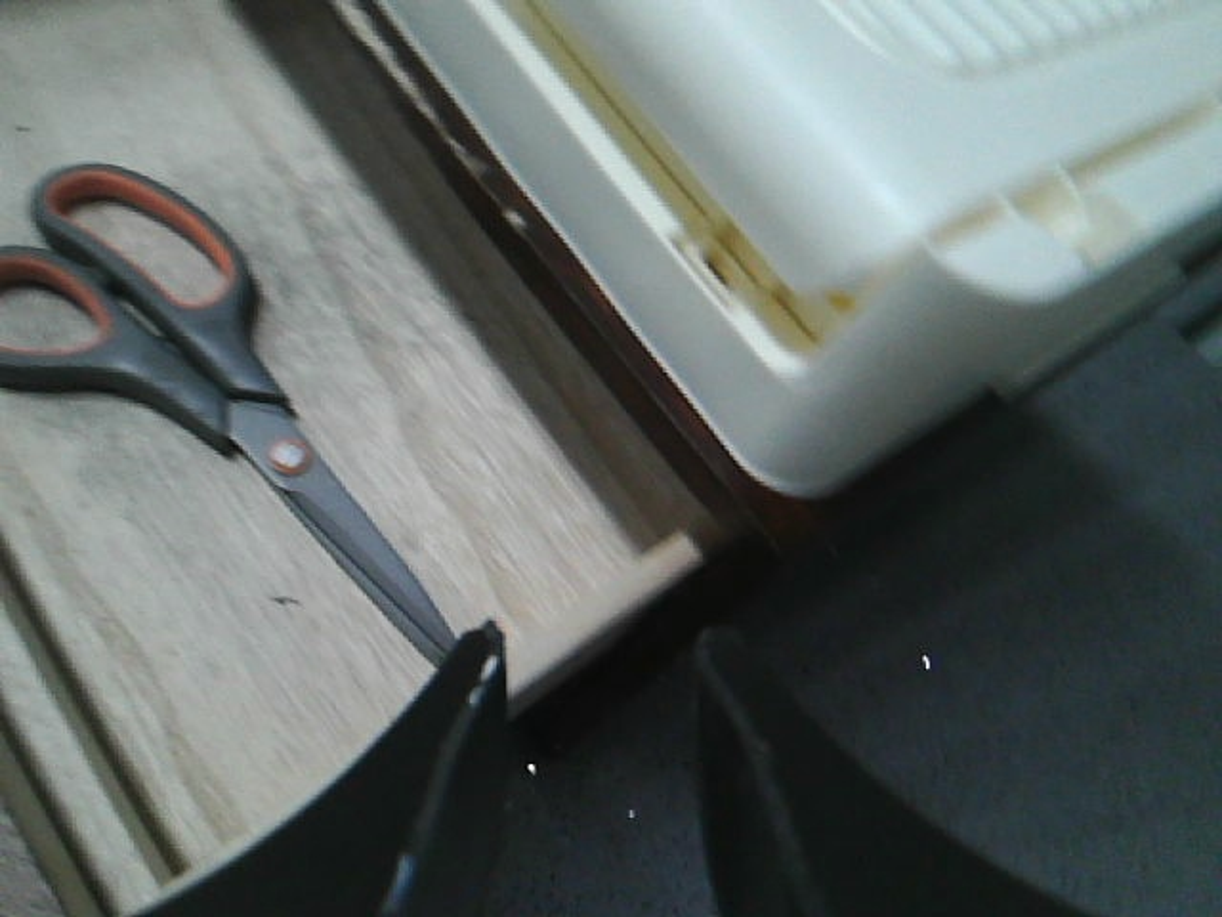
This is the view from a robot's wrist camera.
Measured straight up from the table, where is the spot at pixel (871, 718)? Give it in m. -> ~0.000 m
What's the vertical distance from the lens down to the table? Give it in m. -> ~0.361 m
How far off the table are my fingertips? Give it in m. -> ~0.249 m
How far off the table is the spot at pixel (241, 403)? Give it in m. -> ~0.118 m
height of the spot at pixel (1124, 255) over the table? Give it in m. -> ~0.264 m
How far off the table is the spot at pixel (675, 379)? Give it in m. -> ~0.195 m
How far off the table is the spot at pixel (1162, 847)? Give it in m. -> ~0.000 m
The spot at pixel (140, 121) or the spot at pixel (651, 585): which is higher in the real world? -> The spot at pixel (651, 585)
